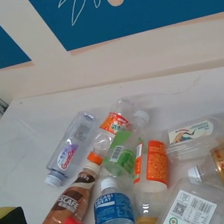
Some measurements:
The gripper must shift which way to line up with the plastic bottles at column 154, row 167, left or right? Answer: Right, that's it.
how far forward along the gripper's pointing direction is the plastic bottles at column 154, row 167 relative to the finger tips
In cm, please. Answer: Still 29.0 centimetres.
